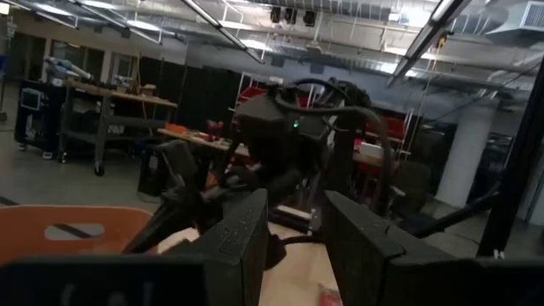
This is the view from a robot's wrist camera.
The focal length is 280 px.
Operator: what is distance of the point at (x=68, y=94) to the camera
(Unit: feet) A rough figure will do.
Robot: From the lens, the point at (x=68, y=94) is about 11 ft away.
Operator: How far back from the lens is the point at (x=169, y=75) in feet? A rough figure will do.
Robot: Along the camera's viewing axis, the point at (x=169, y=75) is 16 ft out.
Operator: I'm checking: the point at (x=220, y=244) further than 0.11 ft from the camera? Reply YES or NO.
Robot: YES
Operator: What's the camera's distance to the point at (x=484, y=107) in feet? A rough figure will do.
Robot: The point at (x=484, y=107) lies at roughly 14 ft from the camera.
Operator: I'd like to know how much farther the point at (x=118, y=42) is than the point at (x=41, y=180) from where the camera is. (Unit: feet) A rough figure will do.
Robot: From the viewpoint, the point at (x=118, y=42) is farther than the point at (x=41, y=180) by approximately 7 ft.
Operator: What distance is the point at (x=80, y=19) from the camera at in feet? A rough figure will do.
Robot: The estimated depth of the point at (x=80, y=19) from the camera is 16 ft.
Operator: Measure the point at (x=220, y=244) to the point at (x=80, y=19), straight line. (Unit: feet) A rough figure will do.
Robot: A string stretched from the point at (x=220, y=244) to the point at (x=80, y=19) would measure 21 ft.
